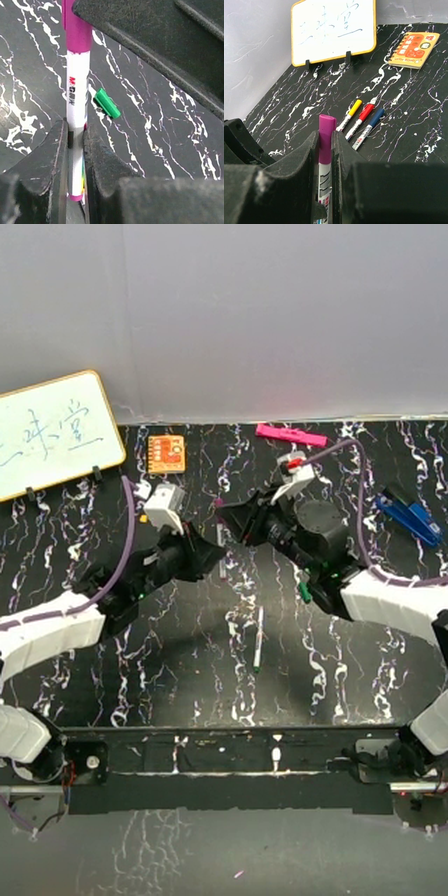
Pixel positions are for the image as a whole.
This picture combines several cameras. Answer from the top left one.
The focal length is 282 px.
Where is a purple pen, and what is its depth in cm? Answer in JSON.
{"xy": [76, 89], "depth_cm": 12.5}
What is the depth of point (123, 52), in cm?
40.4
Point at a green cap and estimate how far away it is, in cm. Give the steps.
Location: (106, 104)
Edge pixels: (96, 91), (116, 118)
Apparent size = √((116 - 96)² + (118 - 91)²) = 34 px
True size ≈ 4.2 cm
Distance = focal length · true size / apparent size = 282 · 4.2 / 34 = 34.8 cm
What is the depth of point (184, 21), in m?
0.102
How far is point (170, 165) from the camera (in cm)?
38.8
